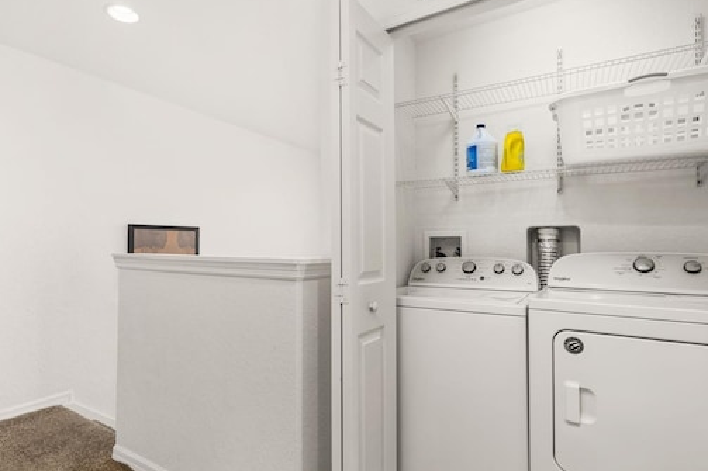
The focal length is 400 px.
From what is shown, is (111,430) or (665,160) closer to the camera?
(665,160)

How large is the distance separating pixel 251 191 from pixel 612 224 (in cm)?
362

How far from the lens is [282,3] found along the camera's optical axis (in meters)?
2.26

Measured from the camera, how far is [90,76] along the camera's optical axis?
3.00 meters

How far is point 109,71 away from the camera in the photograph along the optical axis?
2969mm

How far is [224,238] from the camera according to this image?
4.20 metres

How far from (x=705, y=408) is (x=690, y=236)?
0.82m

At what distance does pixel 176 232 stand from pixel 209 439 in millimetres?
2399

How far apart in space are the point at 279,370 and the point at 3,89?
269 cm

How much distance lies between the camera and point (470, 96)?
2.21 metres

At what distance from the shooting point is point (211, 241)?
159 inches

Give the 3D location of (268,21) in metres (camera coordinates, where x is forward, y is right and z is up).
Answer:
(2.42, -0.52, 1.27)

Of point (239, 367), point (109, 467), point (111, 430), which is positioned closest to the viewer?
point (239, 367)

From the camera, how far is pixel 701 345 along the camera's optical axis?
1241 mm

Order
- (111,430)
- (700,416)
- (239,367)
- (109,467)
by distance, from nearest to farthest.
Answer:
(700,416) < (239,367) < (109,467) < (111,430)

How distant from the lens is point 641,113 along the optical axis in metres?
1.57

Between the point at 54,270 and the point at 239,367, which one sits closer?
the point at 239,367

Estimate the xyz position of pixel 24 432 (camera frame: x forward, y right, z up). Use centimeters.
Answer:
(225, -202, -121)

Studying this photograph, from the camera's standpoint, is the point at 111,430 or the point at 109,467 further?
the point at 111,430

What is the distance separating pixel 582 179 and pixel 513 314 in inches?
34.0

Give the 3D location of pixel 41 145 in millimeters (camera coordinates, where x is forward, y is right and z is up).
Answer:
(2680, -2187, 627)

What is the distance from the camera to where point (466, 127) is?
7.28ft

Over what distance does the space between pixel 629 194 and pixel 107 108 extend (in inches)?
138
